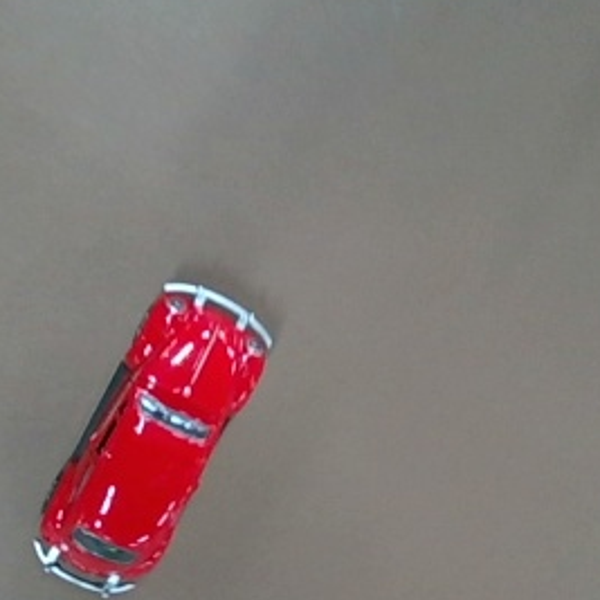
the toy overall length: 12 cm
